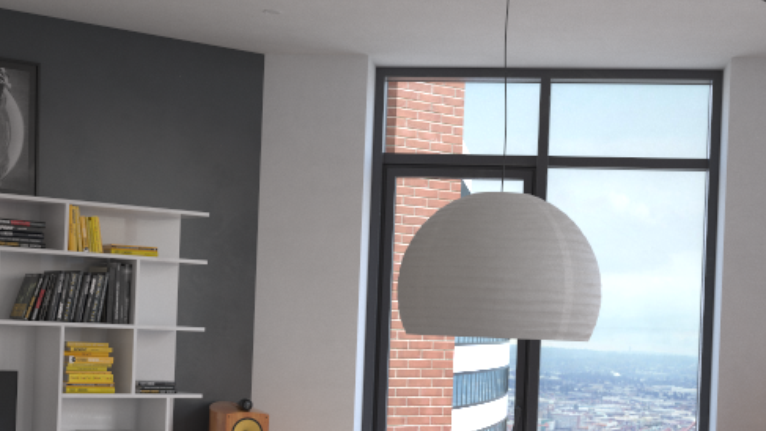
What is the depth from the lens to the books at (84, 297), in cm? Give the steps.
Edges: (87, 273), (81, 321)
Physical size across the view ≈ 24.7 cm
Size in pixels = √((87 − 81)² + (321 − 273)²) = 48 px
Focal length ≈ 1390 px
Distance from the camera = focal length × physical size / size in pixels = 1390 × 24.7 / 48 = 715.3 cm
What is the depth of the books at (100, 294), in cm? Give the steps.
Edges: (102, 272), (98, 321)
Physical size across the view ≈ 25.3 cm
Size in pixels = √((102 − 98)² + (321 − 272)²) = 49 px
Distance from the camera = focal length × physical size / size in pixels = 1390 × 25.3 / 49 = 717.7 cm
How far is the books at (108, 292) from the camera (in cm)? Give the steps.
Edges: (111, 261), (111, 323)
Physical size across the view ≈ 31.7 cm
Size in pixels = 323 − 261 = 62 px
Distance from the camera = focal length × physical size / size in pixels = 1390 × 31.7 / 62 = 710.7 cm
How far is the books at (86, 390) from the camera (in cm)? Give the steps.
Edges: (63, 389), (115, 389)
Physical size across the view ≈ 26.1 cm
Size in pixels = 115 − 63 = 52 px
Distance from the camera = focal length × physical size / size in pixels = 1390 × 26.1 / 52 = 697.7 cm
